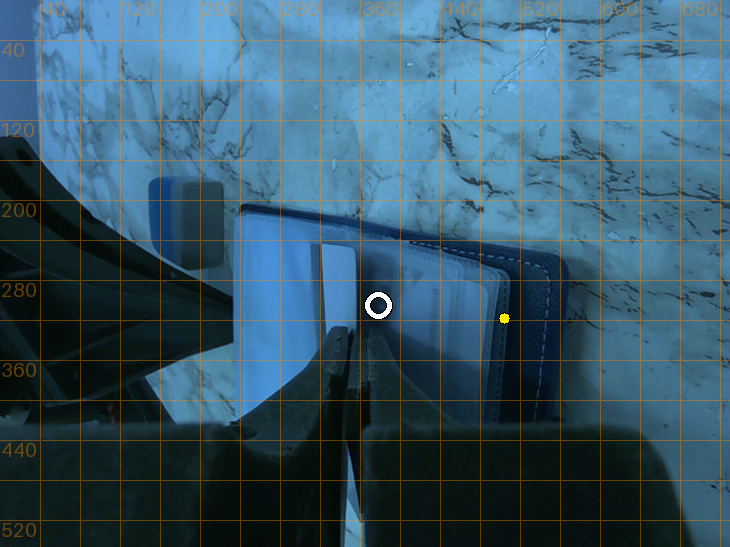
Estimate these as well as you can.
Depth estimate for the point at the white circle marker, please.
16.1 cm
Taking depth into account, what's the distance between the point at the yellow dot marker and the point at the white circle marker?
4.5 cm
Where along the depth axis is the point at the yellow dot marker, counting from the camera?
13.1 cm
